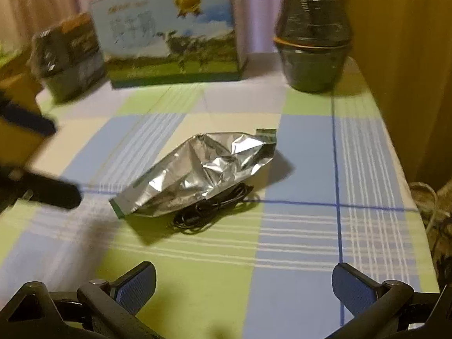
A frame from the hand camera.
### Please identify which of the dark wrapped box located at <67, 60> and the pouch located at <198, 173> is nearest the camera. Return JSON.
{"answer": "pouch"}

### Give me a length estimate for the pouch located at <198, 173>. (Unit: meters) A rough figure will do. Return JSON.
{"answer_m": 0.16}

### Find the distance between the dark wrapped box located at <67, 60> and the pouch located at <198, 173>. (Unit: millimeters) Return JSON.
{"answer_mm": 453}

